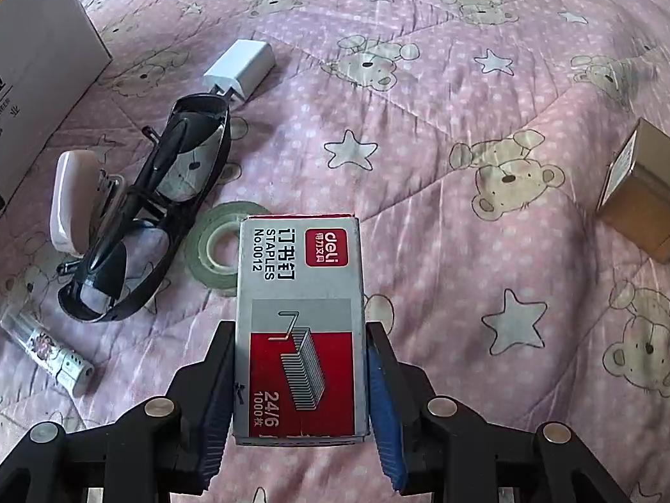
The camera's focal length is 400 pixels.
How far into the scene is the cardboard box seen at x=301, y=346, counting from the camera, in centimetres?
~10.7 cm.
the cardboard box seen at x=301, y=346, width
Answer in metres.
~0.036 m.
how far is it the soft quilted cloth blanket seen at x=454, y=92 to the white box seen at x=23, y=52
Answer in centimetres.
~30.5 cm.
